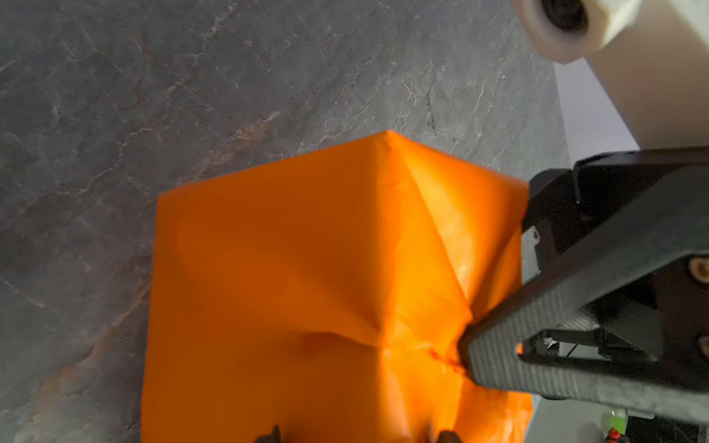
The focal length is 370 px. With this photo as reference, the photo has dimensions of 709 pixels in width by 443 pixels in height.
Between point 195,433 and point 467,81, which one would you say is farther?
point 467,81

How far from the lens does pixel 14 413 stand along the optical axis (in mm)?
133

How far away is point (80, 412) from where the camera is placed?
0.480 feet

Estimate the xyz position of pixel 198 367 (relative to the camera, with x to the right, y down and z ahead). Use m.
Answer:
(-0.050, 0.044, 0.117)

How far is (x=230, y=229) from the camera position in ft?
0.375

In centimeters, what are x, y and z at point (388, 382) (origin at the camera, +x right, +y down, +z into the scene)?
(0.7, 3.2, 7.9)

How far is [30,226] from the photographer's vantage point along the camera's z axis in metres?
0.140

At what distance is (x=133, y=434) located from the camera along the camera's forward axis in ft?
0.521

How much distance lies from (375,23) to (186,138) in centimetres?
17.3

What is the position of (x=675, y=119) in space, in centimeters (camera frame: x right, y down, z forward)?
(10.2, -3.0, 12.3)

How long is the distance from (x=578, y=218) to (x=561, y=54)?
6.2 centimetres

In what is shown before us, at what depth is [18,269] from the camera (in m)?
0.137

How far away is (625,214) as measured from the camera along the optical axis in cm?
10.3

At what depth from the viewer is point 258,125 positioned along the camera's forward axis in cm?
21.2

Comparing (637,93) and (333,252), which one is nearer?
(333,252)

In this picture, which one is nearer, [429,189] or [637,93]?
[429,189]

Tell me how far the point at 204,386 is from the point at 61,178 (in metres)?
0.100

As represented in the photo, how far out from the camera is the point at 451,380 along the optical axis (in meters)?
0.100

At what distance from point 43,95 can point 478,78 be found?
0.365 metres

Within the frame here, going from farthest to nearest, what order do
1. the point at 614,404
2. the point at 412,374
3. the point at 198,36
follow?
the point at 198,36, the point at 614,404, the point at 412,374

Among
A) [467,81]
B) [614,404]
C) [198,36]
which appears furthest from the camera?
[467,81]

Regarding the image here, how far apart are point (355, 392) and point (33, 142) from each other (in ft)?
0.497
